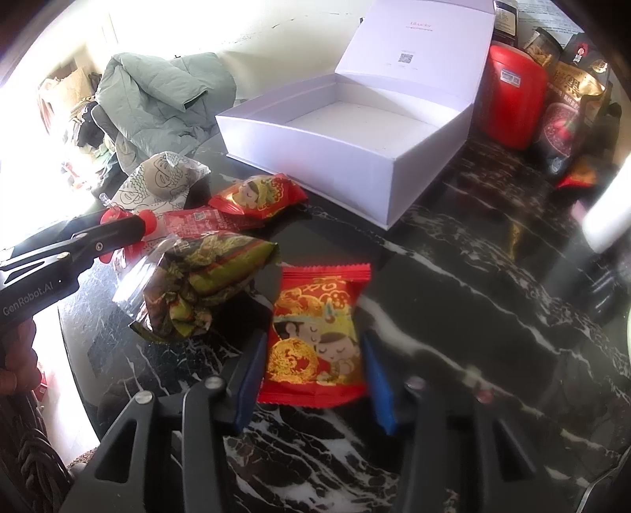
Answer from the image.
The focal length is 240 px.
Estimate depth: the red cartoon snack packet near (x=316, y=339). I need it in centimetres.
roughly 10.8 cm
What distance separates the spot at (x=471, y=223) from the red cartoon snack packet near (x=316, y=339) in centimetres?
roughly 15.8 cm
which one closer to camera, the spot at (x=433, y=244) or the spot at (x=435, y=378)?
the spot at (x=435, y=378)
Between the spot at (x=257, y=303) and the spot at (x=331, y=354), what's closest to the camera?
the spot at (x=331, y=354)
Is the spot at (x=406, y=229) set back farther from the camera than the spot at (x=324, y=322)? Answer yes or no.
yes
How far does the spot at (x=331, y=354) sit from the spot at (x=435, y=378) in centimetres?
roughly 6.2 cm
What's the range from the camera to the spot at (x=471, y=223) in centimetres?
roughly 16.6 cm
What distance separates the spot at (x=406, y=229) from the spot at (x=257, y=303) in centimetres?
roughly 11.8 cm
